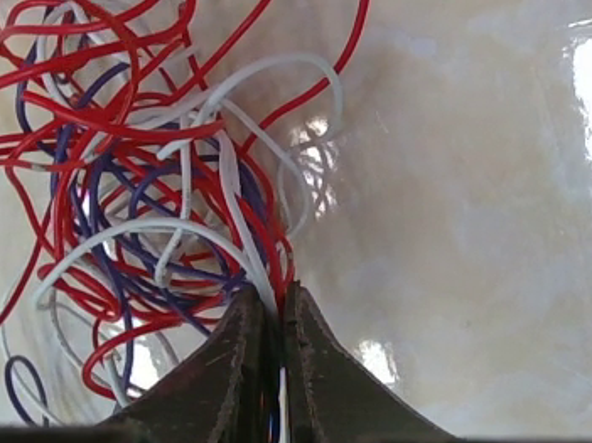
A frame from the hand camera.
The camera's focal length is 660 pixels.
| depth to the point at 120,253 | 18.4 centimeters |
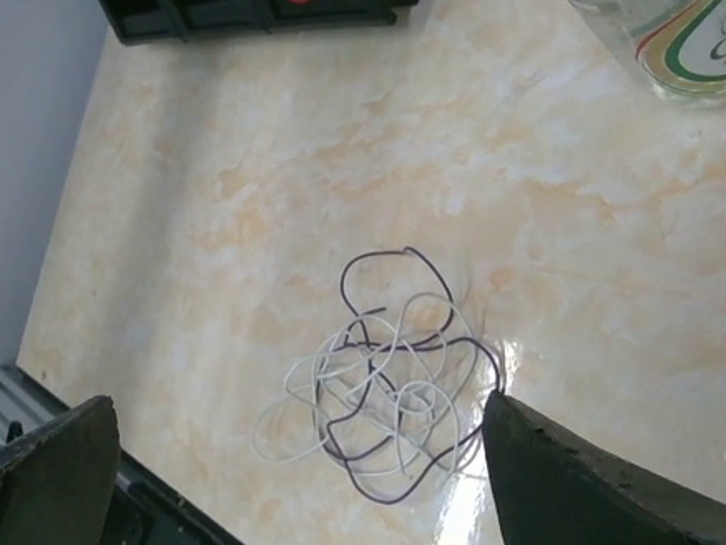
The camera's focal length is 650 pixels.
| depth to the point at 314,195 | 45.3 centimeters |
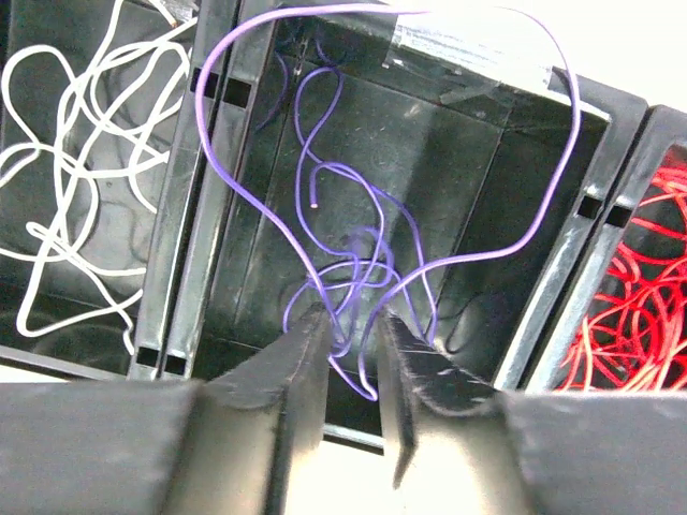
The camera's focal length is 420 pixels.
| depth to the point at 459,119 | 19.3 centimeters |
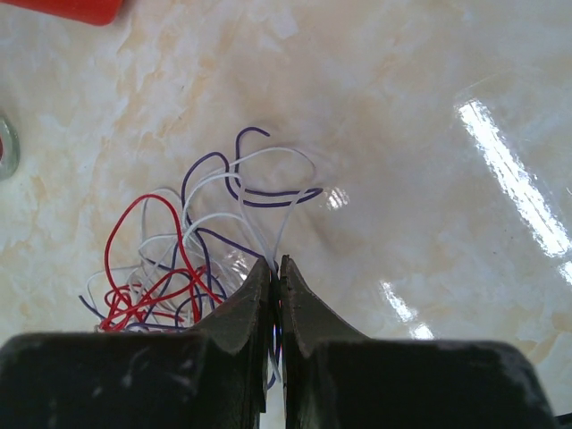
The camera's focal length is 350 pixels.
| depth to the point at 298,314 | 8.8 centimeters |
